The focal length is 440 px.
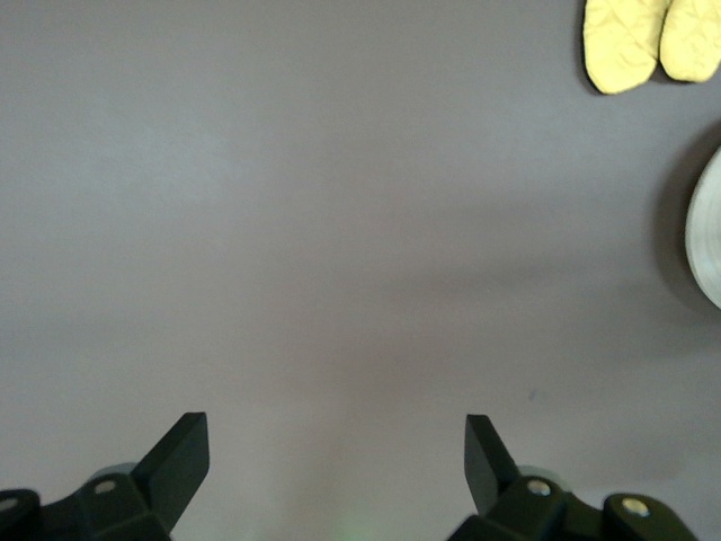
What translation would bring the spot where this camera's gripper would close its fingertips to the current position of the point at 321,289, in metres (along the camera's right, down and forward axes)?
(-0.046, -0.044, 0.420)

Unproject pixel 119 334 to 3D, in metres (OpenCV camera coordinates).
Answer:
(-0.326, 0.078, 0.579)

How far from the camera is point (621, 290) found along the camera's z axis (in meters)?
0.619

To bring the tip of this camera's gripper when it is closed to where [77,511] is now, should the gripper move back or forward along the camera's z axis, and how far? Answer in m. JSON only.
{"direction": "back", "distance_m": 0.064}

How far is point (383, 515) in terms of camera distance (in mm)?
668

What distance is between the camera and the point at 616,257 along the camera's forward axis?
0.608 meters

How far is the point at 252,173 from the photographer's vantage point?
0.548 m

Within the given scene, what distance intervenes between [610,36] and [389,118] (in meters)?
0.287

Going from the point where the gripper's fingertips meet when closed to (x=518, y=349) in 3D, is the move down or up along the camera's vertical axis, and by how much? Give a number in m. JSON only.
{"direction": "down", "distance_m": 0.045}

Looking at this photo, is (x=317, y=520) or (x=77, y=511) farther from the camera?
(x=317, y=520)

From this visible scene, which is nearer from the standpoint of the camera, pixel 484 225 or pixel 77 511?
pixel 77 511

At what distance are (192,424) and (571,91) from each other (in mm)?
599

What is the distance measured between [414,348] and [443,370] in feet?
0.181

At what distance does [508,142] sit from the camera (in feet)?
1.852

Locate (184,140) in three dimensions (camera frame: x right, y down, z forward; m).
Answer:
(-0.221, -0.166, 0.535)

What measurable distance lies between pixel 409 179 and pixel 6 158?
494 mm

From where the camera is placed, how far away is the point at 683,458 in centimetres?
68.5

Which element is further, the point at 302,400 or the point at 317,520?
the point at 317,520

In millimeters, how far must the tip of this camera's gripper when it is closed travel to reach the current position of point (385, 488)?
560

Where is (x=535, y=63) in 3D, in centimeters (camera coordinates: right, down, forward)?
(21.7, -26.7, 54.7)

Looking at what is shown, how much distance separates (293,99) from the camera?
0.534 meters

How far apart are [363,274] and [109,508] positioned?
1.617 feet

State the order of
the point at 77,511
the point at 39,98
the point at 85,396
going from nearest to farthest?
1. the point at 77,511
2. the point at 39,98
3. the point at 85,396

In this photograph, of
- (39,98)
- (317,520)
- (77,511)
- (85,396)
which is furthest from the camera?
(317,520)

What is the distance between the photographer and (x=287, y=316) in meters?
0.589

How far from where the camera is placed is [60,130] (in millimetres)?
523

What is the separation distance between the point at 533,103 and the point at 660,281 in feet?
1.037
